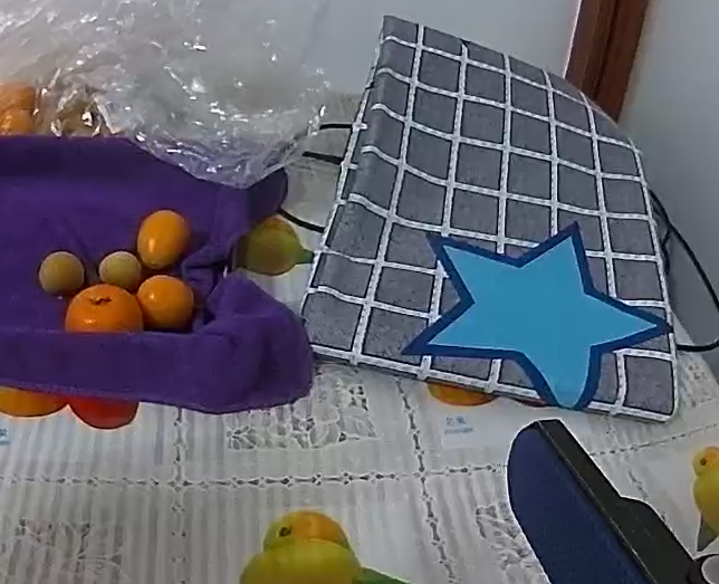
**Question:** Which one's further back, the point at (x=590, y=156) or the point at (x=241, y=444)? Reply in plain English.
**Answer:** That's the point at (x=590, y=156).

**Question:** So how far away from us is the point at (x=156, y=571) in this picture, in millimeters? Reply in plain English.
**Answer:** Approximately 283 mm.

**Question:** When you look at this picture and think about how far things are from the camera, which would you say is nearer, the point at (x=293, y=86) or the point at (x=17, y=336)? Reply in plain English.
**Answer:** The point at (x=17, y=336), by the look of it.

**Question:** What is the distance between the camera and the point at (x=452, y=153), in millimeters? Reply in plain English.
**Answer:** Around 503 mm.

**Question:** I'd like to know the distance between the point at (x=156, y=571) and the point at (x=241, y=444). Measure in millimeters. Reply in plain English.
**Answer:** Looks like 83 mm.

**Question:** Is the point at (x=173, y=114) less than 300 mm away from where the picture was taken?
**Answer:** no

